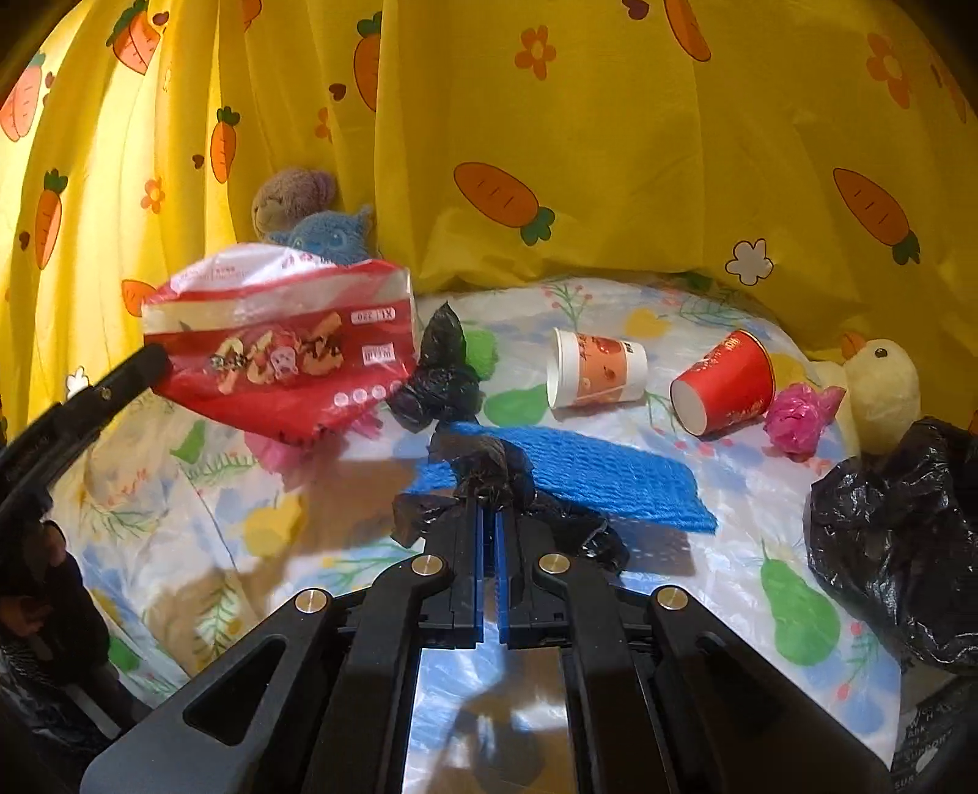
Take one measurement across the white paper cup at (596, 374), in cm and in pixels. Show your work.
True span ≈ 6.1 cm
Endpoints: (591, 407), (603, 337)
Span in the image = √((603 − 591)² + (407 − 337)²) = 71 px
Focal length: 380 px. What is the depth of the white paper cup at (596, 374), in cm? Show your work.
Distance from the camera = focal length × true span ÷ span in the image = 380 × 6.1 ÷ 71 = 32.6 cm
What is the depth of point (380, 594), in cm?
6.9
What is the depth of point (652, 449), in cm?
28.2
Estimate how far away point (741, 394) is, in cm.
25.8
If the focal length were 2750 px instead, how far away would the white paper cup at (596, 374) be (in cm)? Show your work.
Distance from the camera = focal length × true span ÷ span in the image = 2750 × 6.1 ÷ 71 = 236.3 cm
